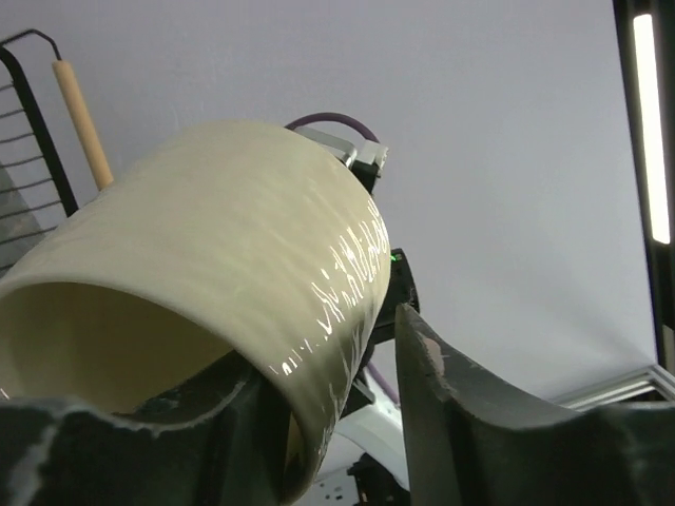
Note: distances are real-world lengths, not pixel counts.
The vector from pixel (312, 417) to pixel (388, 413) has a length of 35.0 cm.
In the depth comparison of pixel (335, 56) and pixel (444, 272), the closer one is pixel (335, 56).
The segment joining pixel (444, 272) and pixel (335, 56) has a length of 40.0 cm.
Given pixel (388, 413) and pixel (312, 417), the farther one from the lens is pixel (388, 413).
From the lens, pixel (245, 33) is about 65.9 cm away.
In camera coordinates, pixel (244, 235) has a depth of 10.7 cm.
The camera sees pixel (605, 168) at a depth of 76.2 cm.
